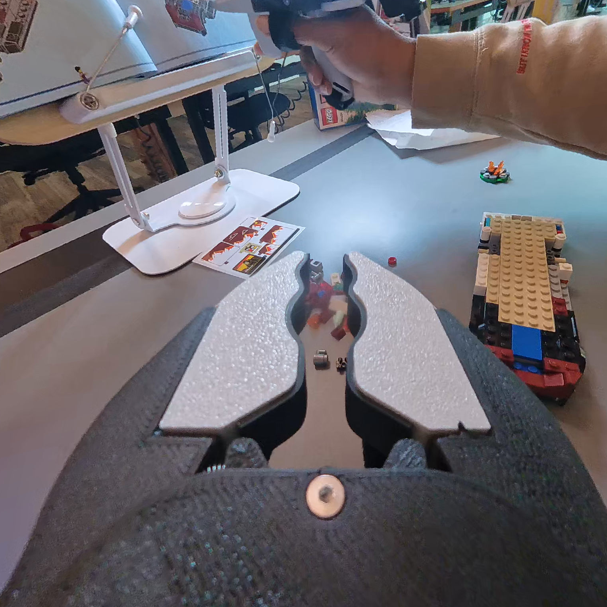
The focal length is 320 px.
camera distance: the point at x=540, y=197 less than the point at x=540, y=469? no
Estimate depth: the point at x=501, y=221. Measure in inches. 10.7 in
Which one is less deep in the scene, the point at x=561, y=376 or the point at x=89, y=301? the point at x=561, y=376
Tell me the distance from the camera to the point at x=536, y=222. Measure in inches. 10.3 in
Find the distance between the point at x=485, y=421 and the camera. Measure in inches. 2.5 in
